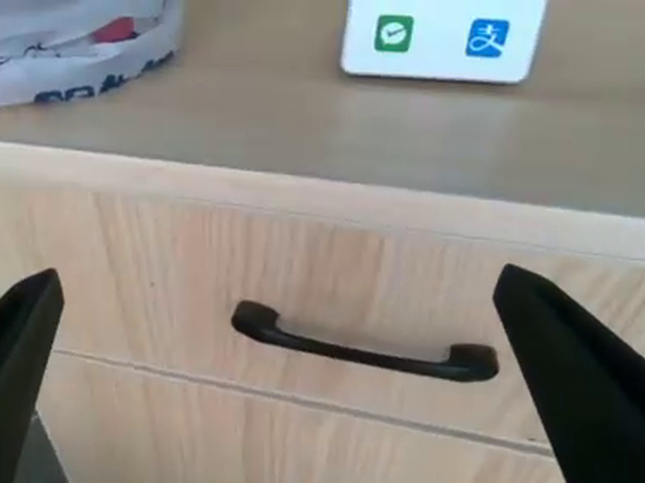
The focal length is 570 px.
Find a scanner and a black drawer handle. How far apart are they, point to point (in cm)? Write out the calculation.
Scanner: pixel (446, 35), depth: about 28.3 cm
Black drawer handle: pixel (362, 350), depth: about 30.1 cm
Difference across the image: about 16.5 cm
Depth difference = 30.1 - 28.3 = 1.8 cm
Total distance = sqrt(difference across the image^2 + depth difference^2) = sqrt(16.5^2 + 1.8^2) = 16.6 cm
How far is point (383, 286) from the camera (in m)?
0.267
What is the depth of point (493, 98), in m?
0.291
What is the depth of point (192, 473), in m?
0.441
